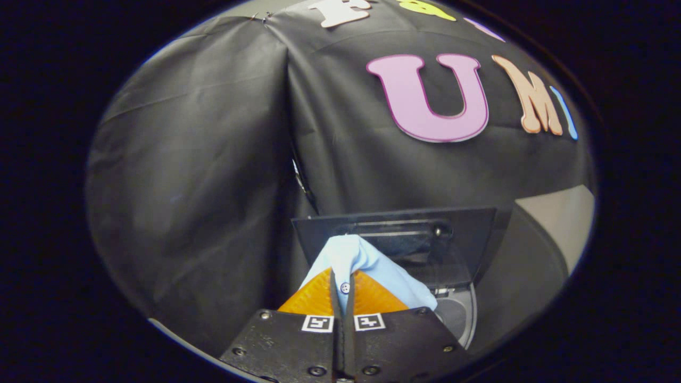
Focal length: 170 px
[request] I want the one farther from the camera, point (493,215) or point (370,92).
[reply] point (370,92)
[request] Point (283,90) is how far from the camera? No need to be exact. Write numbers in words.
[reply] three hundred fifty-three millimetres
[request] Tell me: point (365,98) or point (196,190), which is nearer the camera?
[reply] point (196,190)
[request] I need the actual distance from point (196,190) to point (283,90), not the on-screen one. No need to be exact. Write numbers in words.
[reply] three hundred fifty-three millimetres
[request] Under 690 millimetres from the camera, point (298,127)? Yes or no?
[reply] yes
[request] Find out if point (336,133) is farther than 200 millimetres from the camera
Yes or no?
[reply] yes
